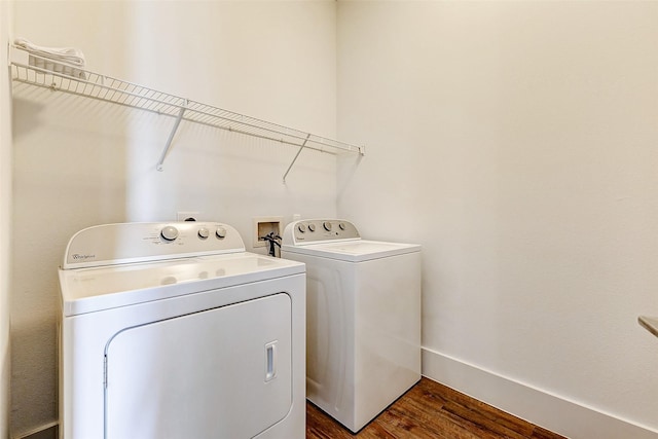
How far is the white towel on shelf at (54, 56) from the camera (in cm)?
92.1
